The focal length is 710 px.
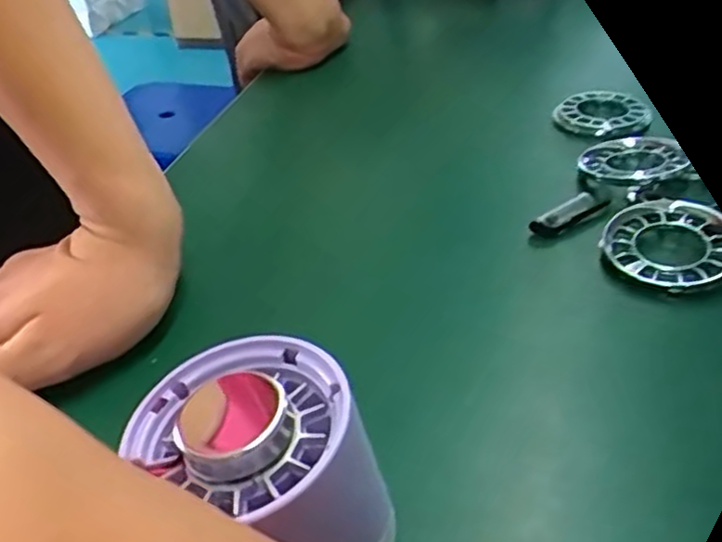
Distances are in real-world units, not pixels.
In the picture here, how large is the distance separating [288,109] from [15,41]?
63.5 centimetres

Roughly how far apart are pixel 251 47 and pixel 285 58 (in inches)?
1.23

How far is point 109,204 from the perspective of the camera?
304 millimetres

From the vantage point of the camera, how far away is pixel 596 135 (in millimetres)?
461

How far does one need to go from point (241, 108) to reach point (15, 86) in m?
0.735

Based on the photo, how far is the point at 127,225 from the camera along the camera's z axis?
0.306 meters

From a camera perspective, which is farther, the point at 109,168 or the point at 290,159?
the point at 290,159

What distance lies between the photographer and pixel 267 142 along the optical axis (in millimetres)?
1011

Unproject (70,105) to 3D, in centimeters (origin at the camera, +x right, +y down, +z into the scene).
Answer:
(-12.3, -7.0, 30.1)

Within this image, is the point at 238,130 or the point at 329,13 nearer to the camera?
the point at 329,13

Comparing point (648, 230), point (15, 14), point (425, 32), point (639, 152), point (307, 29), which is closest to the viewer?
point (15, 14)

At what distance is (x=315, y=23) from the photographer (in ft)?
1.891

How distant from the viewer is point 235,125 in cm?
105.2

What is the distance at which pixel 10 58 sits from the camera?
0.293 m

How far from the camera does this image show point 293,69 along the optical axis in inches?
24.30

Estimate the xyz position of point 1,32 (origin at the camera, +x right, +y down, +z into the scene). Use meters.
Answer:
(-0.147, -0.097, 0.291)

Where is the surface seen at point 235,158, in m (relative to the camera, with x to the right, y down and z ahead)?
(-0.196, -0.176, 1.108)

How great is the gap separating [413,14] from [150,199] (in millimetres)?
566

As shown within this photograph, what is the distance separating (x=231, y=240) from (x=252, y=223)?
3.00 inches

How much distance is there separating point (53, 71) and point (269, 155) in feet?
2.427

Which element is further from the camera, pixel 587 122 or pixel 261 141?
pixel 261 141

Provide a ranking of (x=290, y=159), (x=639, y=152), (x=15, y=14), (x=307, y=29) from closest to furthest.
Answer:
(x=15, y=14) < (x=639, y=152) < (x=307, y=29) < (x=290, y=159)

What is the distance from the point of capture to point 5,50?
0.292 metres
